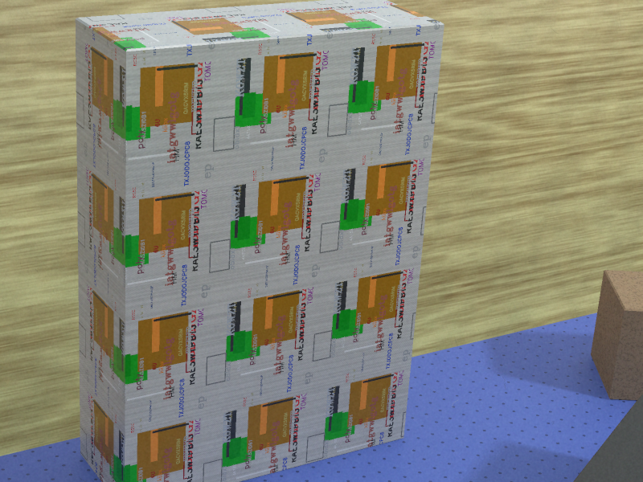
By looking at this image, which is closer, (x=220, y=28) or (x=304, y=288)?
(x=220, y=28)

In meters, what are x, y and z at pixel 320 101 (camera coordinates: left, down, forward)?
(0.001, -0.064, 0.606)

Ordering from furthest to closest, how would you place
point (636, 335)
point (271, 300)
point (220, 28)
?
point (636, 335)
point (271, 300)
point (220, 28)

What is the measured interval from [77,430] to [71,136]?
0.25 m

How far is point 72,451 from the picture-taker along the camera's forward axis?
0.68 metres

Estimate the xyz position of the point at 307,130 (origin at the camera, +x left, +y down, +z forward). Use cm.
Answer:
(0.6, -5.1, 60.8)

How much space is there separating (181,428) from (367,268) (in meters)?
0.12

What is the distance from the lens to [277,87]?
59.1cm

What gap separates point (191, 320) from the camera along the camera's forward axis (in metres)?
0.61

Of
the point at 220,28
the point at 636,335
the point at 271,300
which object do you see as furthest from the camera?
the point at 636,335

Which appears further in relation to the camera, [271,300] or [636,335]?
[636,335]

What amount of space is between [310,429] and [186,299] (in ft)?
0.37

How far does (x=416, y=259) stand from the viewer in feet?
2.20

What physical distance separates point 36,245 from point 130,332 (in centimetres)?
41.8

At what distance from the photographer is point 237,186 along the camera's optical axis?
600 mm

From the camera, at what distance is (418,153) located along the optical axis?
0.65 meters

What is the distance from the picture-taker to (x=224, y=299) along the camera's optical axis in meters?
0.62

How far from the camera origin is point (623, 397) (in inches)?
30.20

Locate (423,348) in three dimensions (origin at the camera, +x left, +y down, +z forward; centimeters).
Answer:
(-9.6, 10.1, 124.7)

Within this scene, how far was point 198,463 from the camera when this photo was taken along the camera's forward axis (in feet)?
2.12

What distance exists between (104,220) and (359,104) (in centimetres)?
12.9

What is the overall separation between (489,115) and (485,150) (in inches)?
1.31

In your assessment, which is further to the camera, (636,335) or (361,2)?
(636,335)
